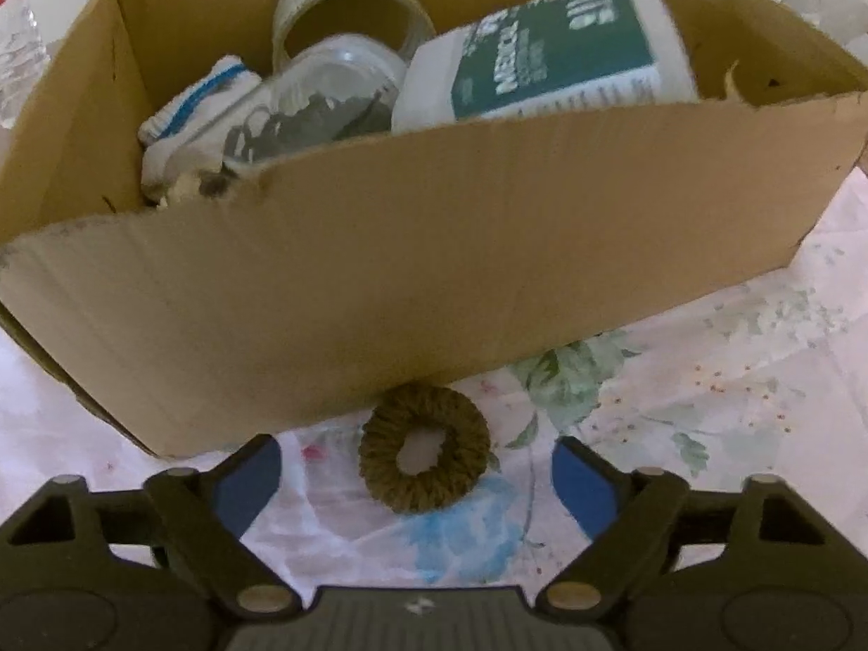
the move from the tape roll at pixel <348, 12> to the pink floral cloth at pixel <777, 409> in camera left/right, up/down, forward/back?
Options: left 17 centimeters / up 19 centimeters / back 6 centimeters | right 17 centimeters / up 19 centimeters / back 6 centimeters | right 17 centimeters / down 19 centimeters / back 6 centimeters | left 17 centimeters / down 19 centimeters / back 6 centimeters
right 17 centimeters / down 19 centimeters / back 6 centimeters
Taking the cardboard box at pixel <425, 241> as the reference point, is the white sock to the right or to the left in the picture?
Options: left | right
left
Hey, can you tell me whether the cardboard box at pixel <425, 241> is closer to the camera or farther from it than the brown hair scrunchie?
Options: closer | farther
closer
To put the pink floral cloth at pixel <777, 409> where the brown hair scrunchie is, should it go right or left in the photo?
Options: left | right
left
To get to the brown hair scrunchie, what vertical direction in the photo does the white sock need to move in?
Options: up | down
down
Would you say the brown hair scrunchie is wider than 9 centimeters?
Options: Yes | No
No
Is the cardboard box at pixel <425, 241> at a larger or smaller distance from the camera than the white sock? Say farther or closer.
Options: farther | closer
closer
Toward the cardboard box at pixel <425, 241> in the image: is the tape roll moved up or down?
Options: down | up
down
